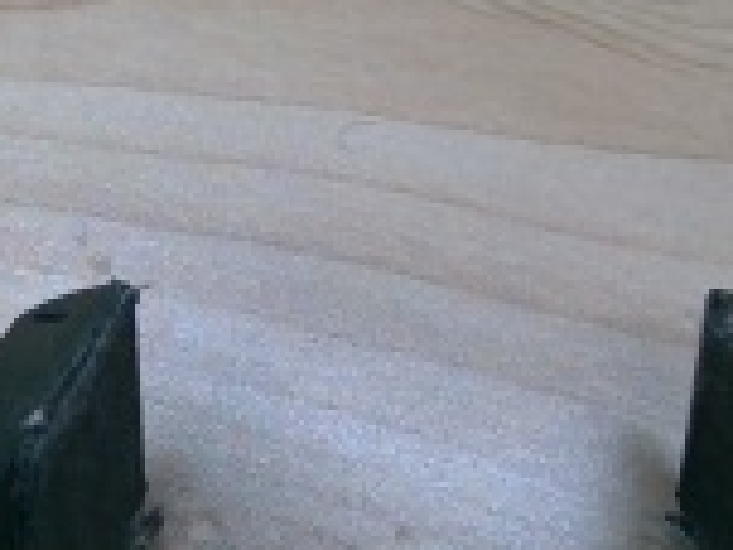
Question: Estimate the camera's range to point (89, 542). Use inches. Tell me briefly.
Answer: Looks like 3.0 inches.

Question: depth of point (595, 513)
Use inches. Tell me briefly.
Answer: The depth is 4.2 inches.

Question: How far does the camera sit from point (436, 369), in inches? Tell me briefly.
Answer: 4.5 inches from the camera.

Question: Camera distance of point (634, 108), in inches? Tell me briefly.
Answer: Maybe 5.4 inches.

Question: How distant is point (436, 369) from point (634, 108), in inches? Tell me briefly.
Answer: 1.8 inches

